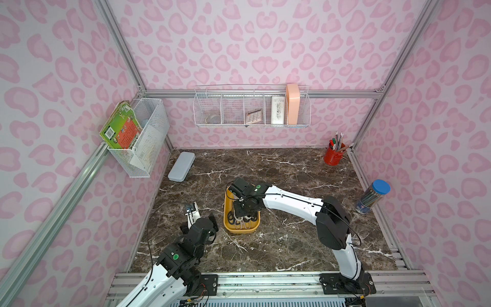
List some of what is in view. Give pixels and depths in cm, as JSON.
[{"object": "blue lid pencil tube", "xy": [374, 193], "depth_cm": 81.4}, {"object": "white mesh side basket", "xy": [132, 132], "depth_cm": 79.5}, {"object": "tape roll on shelf", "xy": [212, 119], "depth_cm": 94.6}, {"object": "pink case on shelf", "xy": [293, 92], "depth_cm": 83.1}, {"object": "green red book", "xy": [121, 131], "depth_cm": 72.9}, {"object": "pens in cup", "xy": [335, 144], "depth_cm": 110.5}]
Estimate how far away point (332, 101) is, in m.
1.033
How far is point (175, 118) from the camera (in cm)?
111.3
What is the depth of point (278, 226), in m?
0.905
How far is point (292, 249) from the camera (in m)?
0.839
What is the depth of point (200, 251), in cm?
59.9
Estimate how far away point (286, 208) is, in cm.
57.8
